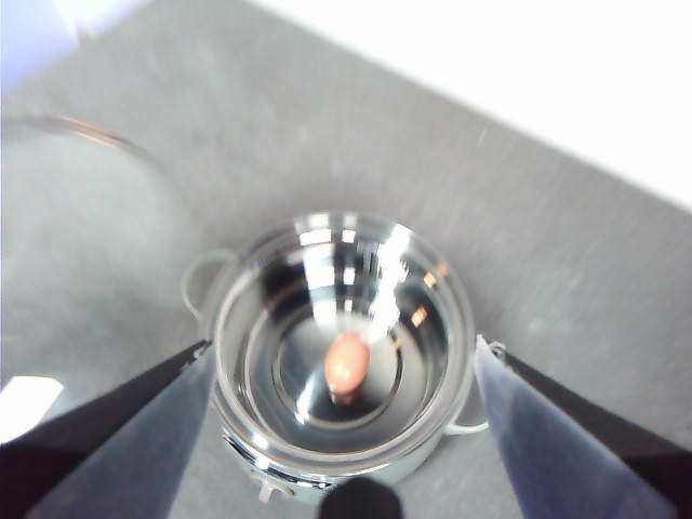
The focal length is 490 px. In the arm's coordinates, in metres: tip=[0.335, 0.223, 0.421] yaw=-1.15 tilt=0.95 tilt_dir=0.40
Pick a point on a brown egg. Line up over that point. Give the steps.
Brown egg: pixel (347, 364)
Where the gripper would land: (339, 499)
Offset right in the image ~ 0.005 m
Offset up in the image ~ 0.118 m
Image right, in the arm's axes = (cos(yaw), sin(yaw)) = (cos(-1.15), sin(-1.15)) = (0.408, -0.913)
Image up, in the arm's axes = (-sin(yaw), cos(yaw)) = (0.913, 0.408)
Move = offset right * image right + offset up * image up = 0.005 * (0.408, -0.913) + 0.118 * (0.913, 0.408) = (0.110, 0.044) m
New position = tip + move = (0.335, 0.223) + (0.110, 0.044) = (0.445, 0.267) m
Distance to move = sqrt(0.110**2 + 0.044**2) = 0.118 m
Already lined up (within 0.02 m)? 0.118 >= 0.02, so no
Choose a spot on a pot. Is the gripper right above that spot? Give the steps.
Pot: pixel (234, 323)
Where the gripper would land: (339, 499)
Offset right in the image ~ -0.100 m
Offset up in the image ~ 0.140 m
Image right, in the arm's axes = (cos(yaw), sin(yaw)) = (cos(-1.15), sin(-1.15)) = (0.408, -0.913)
Image up, in the arm's axes = (-sin(yaw), cos(yaw)) = (0.913, 0.408)
Move = offset right * image right + offset up * image up = -0.100 * (0.408, -0.913) + 0.140 * (0.913, 0.408) = (0.087, 0.148) m
New position = tip + move = (0.335, 0.223) + (0.087, 0.148) = (0.422, 0.371) m
Distance to move = sqrt(0.087**2 + 0.148**2) = 0.172 m
Lined up (within 0.02 m)? 0.172 >= 0.02, so no
